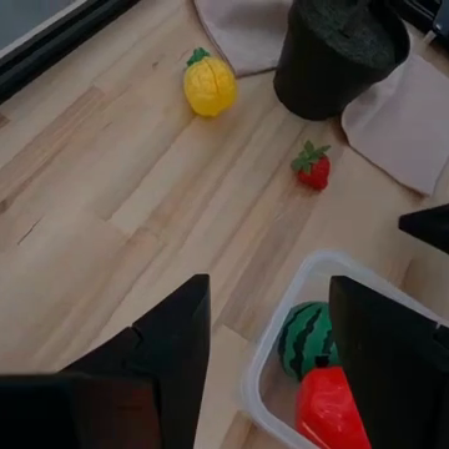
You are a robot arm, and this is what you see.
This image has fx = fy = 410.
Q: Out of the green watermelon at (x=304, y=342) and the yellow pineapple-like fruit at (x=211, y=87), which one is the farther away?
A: The yellow pineapple-like fruit.
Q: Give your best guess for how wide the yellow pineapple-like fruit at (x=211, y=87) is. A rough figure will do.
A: 5 cm.
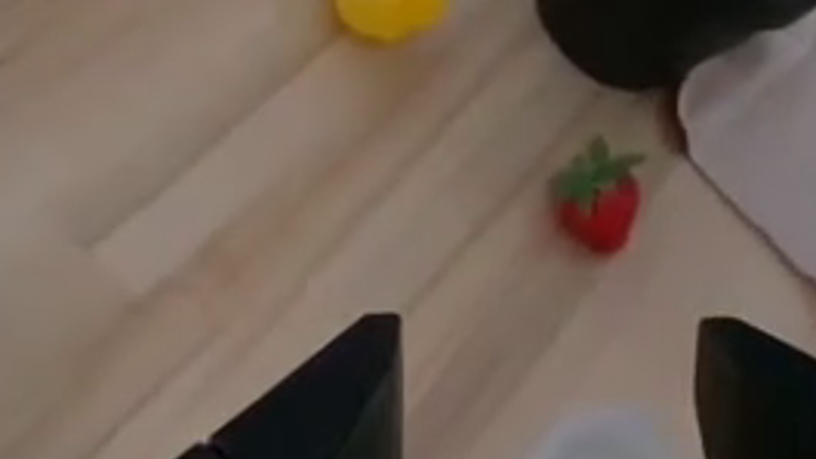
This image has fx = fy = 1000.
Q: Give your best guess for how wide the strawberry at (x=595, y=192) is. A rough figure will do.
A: 4 cm.
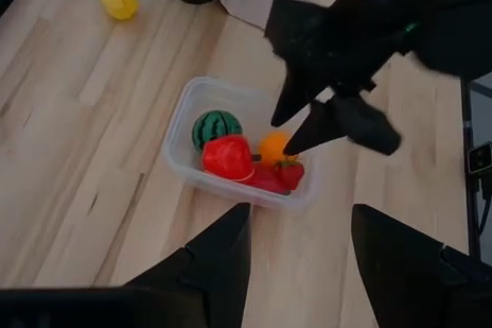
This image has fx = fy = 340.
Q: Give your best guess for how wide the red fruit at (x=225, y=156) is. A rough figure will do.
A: 5 cm.
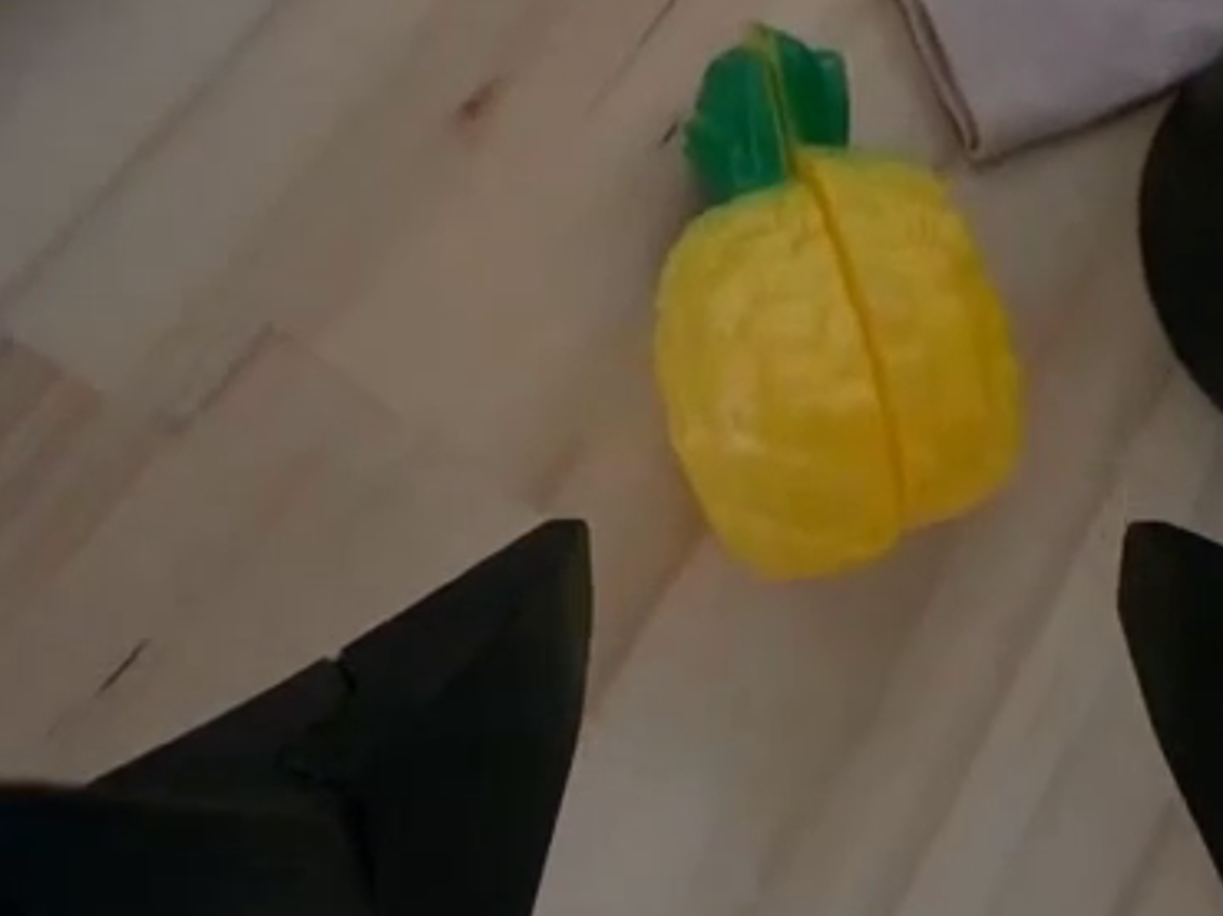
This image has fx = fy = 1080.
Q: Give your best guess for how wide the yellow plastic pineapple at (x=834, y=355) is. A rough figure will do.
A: 4 cm.
